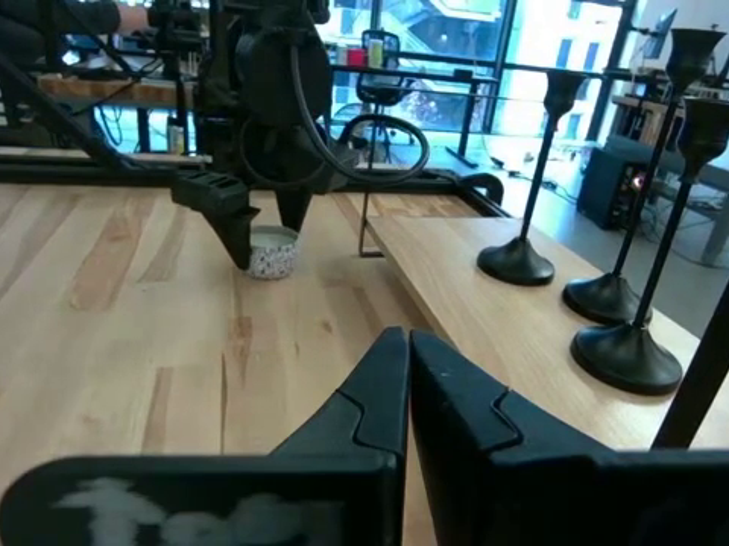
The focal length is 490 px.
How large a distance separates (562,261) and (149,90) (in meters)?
1.548

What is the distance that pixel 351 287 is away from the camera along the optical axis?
1.583 feet

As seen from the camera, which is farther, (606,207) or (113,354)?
(606,207)

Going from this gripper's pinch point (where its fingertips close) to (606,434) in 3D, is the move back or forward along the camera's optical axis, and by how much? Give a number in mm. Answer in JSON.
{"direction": "forward", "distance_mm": 155}

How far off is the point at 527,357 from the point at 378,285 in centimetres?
19.7

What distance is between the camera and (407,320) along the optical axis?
0.439 m

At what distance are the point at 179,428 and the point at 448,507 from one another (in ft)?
0.862

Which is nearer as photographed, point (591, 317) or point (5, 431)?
point (5, 431)

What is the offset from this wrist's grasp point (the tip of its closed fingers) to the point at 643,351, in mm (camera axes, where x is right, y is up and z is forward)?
(165, -31, 201)

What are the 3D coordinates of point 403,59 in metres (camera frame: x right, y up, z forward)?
(0.311, 1.704, 3.932)

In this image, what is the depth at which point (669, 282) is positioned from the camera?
2.667m

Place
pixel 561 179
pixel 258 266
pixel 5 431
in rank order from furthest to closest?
pixel 561 179 → pixel 258 266 → pixel 5 431

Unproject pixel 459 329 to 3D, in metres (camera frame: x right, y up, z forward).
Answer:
(0.066, -0.040, 0.343)

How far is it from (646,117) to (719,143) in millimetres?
4016

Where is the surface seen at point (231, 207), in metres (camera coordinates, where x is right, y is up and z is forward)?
(-0.103, 0.051, 0.384)

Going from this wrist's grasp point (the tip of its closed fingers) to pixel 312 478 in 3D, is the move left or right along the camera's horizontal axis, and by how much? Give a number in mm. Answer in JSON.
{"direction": "left", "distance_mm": 16}

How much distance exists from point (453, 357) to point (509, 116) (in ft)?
14.864

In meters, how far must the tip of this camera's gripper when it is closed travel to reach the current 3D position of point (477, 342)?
0.233

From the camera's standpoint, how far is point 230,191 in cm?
38.5

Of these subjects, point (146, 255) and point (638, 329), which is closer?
point (638, 329)

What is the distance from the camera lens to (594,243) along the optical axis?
3118mm

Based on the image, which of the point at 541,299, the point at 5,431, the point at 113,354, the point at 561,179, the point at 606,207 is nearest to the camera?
the point at 5,431

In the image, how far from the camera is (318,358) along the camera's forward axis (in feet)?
1.233

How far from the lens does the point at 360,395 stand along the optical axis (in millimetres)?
74

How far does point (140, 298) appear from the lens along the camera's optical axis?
0.427 metres

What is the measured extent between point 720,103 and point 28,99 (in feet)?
2.376

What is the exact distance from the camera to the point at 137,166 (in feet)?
2.300
